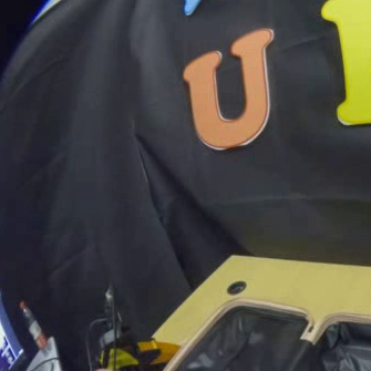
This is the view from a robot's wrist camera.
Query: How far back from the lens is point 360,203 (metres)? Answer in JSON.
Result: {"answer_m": 0.683}
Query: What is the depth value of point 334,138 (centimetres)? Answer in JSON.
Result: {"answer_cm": 68.5}
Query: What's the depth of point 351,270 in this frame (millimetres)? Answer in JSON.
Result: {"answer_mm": 725}
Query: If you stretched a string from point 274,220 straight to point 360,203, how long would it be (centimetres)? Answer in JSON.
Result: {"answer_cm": 20.4}
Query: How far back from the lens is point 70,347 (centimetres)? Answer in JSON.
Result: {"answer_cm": 120.2}
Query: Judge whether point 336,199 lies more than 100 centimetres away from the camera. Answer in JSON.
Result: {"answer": false}
